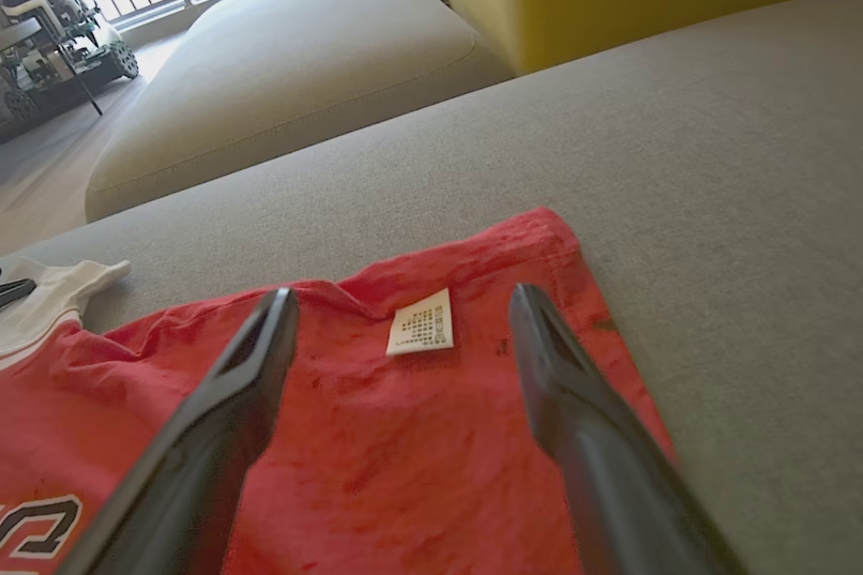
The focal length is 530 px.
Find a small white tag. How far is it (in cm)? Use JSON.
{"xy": [420, 333], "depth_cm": 20.5}
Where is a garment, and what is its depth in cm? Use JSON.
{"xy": [400, 504], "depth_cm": 16.2}
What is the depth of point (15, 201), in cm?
179.7
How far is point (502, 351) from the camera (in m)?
0.19
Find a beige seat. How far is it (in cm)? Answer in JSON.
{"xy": [334, 49], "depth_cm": 68.5}
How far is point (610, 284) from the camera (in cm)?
21.0
